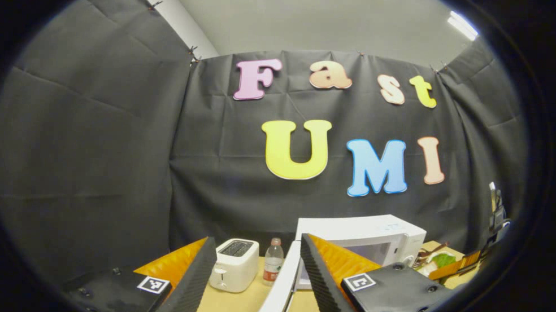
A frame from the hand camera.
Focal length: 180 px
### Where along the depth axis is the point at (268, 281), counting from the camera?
507 mm

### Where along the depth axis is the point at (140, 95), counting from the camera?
651 mm

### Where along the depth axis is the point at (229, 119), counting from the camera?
958 mm

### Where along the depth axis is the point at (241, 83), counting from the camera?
1046 mm

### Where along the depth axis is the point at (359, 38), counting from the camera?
1730 mm

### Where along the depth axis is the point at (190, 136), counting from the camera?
911 mm

